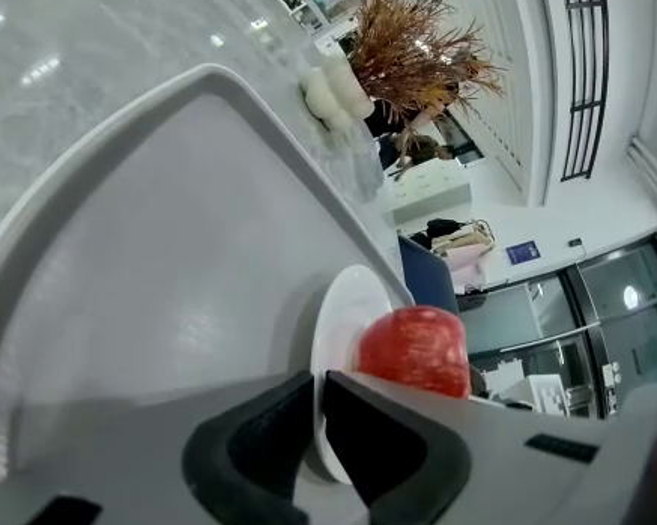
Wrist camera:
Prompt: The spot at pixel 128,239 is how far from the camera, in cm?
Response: approx. 6.8 centimeters

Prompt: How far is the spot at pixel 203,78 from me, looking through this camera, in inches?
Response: approx. 3.8 inches

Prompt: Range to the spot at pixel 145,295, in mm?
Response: approx. 70 millimeters

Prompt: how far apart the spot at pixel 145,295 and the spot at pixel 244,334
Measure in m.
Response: approx. 0.050 meters

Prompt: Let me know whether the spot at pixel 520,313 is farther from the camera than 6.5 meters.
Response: no

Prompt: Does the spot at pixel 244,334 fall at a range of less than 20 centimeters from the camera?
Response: yes

